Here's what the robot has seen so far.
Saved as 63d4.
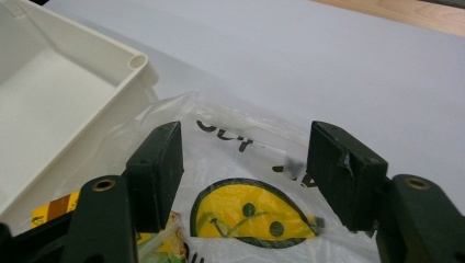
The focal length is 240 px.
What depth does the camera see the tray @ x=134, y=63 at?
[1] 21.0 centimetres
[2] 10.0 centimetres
1
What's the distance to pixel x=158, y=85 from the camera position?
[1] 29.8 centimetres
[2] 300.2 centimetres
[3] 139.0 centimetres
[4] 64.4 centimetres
1
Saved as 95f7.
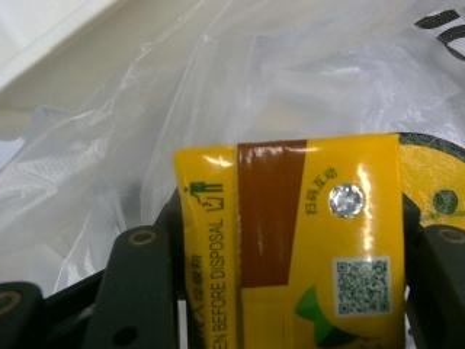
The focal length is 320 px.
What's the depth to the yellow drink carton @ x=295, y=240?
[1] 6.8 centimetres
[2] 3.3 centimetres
1
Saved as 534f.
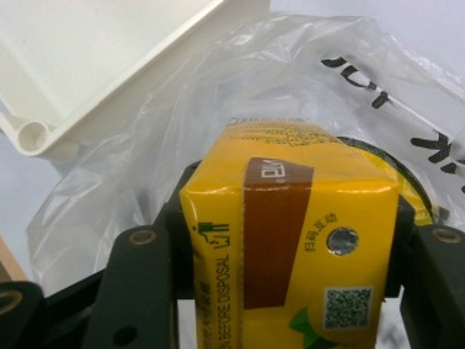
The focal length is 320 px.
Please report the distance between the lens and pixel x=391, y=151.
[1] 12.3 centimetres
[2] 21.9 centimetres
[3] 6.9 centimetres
2
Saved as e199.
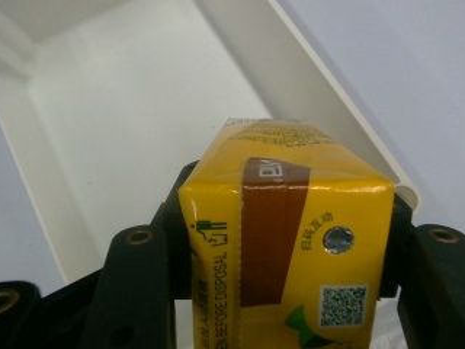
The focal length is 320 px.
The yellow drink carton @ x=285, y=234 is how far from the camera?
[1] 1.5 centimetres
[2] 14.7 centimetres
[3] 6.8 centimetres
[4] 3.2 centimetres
3
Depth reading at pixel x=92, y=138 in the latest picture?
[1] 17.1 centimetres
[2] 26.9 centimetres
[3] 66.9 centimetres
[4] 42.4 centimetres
2
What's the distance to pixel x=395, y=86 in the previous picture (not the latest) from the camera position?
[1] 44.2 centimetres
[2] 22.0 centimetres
2
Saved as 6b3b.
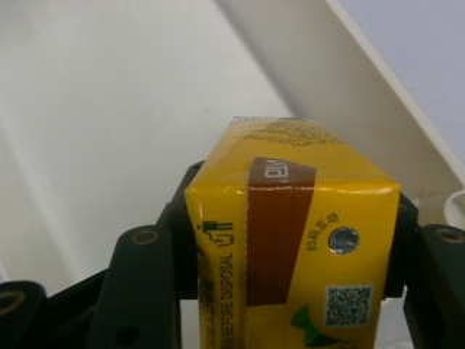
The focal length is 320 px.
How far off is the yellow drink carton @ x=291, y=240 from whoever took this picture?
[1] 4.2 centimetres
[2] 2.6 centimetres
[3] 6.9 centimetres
3
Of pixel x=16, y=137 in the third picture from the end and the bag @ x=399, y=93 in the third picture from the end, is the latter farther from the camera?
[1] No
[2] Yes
2
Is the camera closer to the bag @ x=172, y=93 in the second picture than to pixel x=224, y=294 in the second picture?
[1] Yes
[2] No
2
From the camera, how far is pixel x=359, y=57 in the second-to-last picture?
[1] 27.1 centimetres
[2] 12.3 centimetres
1
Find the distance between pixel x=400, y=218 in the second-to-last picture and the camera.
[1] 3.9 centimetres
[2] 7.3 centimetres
2
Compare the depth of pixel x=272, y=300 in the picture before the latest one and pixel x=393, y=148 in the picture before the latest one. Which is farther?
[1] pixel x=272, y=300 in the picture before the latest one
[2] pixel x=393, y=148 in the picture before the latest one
2
